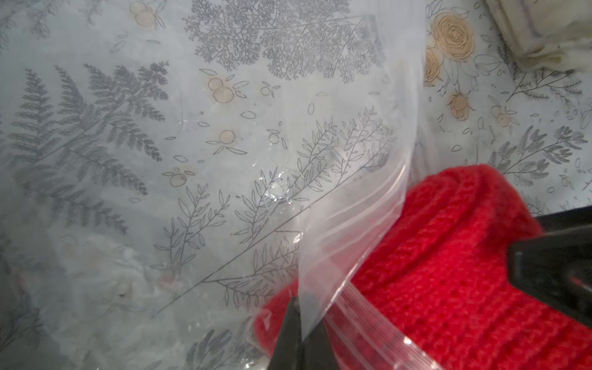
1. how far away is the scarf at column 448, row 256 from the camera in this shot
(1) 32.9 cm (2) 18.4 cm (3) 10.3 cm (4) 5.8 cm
3
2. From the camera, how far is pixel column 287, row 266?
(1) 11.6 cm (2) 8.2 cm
1
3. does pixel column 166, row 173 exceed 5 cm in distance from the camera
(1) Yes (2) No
1
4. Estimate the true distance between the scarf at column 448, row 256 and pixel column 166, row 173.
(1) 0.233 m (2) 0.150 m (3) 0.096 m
2
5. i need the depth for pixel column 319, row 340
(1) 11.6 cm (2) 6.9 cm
2
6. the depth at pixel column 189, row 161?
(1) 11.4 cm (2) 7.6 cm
1
